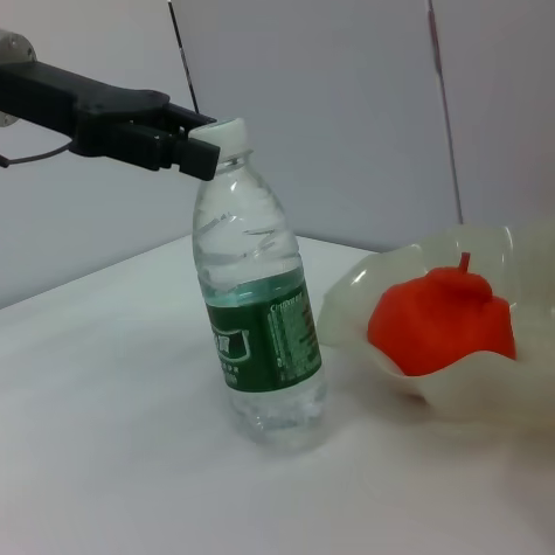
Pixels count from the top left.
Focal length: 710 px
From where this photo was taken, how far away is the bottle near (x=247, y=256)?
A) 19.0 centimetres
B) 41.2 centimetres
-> B
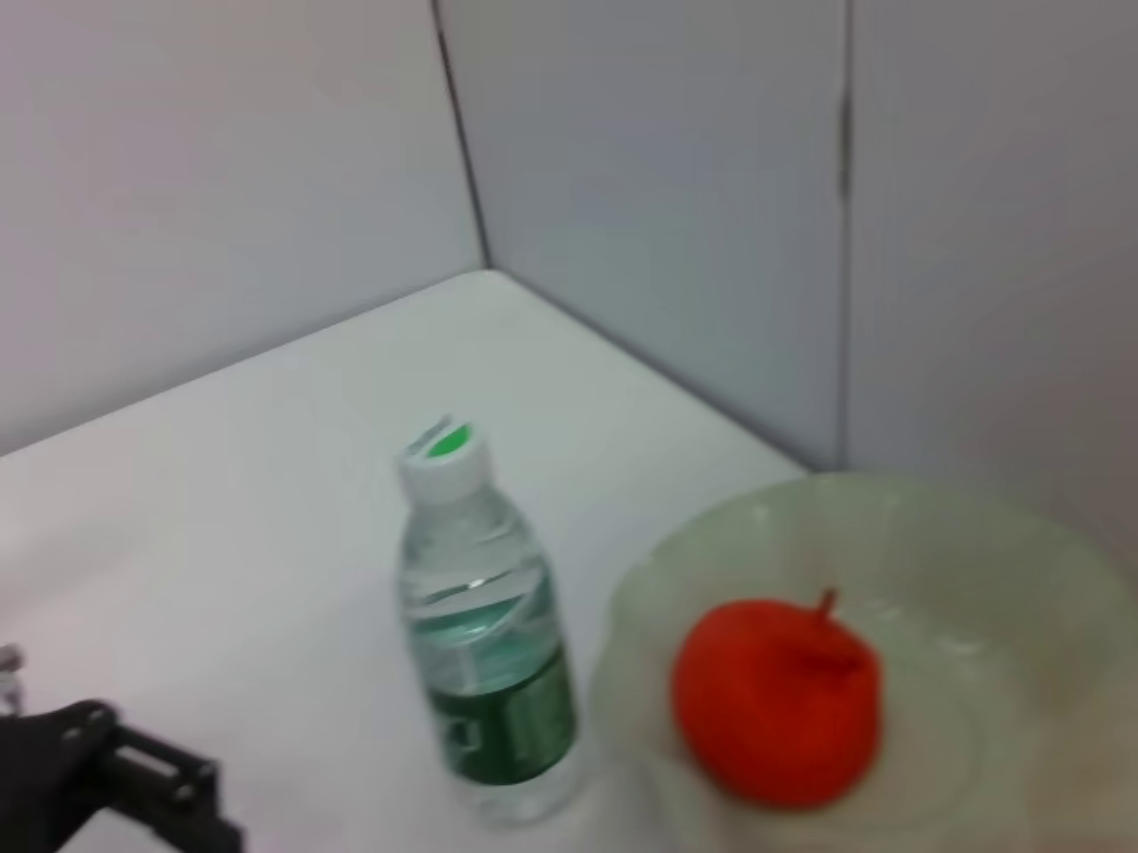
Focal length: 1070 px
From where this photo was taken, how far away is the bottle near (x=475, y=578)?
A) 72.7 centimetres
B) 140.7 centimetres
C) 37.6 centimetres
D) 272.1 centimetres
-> C
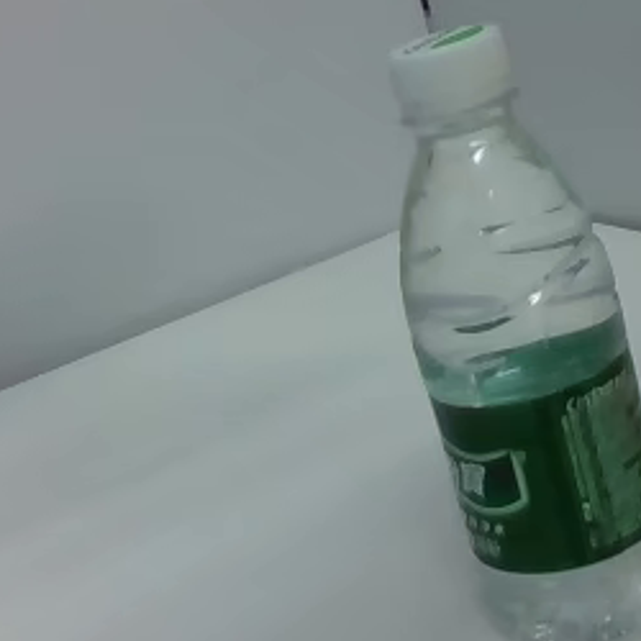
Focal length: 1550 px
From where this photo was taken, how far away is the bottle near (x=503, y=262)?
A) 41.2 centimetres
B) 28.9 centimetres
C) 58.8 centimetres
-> A
